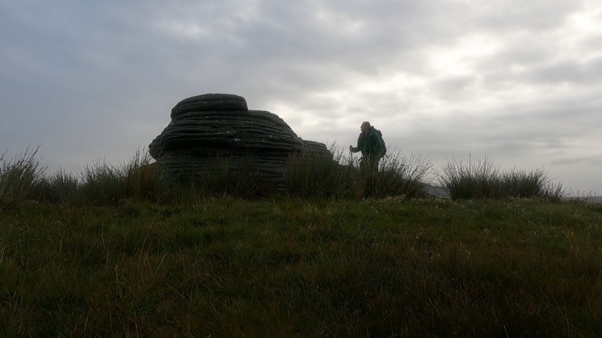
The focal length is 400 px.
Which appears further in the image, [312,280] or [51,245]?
[51,245]

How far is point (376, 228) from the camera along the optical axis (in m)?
5.52

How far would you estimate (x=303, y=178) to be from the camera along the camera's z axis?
962 cm

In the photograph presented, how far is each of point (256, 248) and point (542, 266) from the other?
9.08 ft

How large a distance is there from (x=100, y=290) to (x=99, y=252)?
121 cm

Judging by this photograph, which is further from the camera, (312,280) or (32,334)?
(312,280)

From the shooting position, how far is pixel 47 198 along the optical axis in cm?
1009

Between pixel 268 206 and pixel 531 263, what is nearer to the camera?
pixel 531 263

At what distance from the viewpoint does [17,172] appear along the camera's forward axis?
7.53 m

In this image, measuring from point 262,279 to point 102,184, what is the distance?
20.2 feet

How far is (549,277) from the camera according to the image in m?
3.29

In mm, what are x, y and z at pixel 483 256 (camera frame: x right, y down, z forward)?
(1699, 817, 3719)

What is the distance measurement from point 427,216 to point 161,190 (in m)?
5.47

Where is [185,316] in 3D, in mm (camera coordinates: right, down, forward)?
(-840, 1073, 2904)

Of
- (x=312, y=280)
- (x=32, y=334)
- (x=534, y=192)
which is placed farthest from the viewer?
(x=534, y=192)

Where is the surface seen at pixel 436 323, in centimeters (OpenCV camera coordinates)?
(87, 99, 255)

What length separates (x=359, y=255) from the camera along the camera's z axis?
3.90m

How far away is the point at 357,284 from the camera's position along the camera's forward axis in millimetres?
3203

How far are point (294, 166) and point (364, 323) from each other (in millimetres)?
7295

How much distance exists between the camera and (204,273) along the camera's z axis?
12.0 ft

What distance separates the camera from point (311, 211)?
250 inches

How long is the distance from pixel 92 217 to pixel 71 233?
898 millimetres

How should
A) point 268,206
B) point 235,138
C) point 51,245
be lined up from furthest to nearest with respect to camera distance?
1. point 235,138
2. point 268,206
3. point 51,245
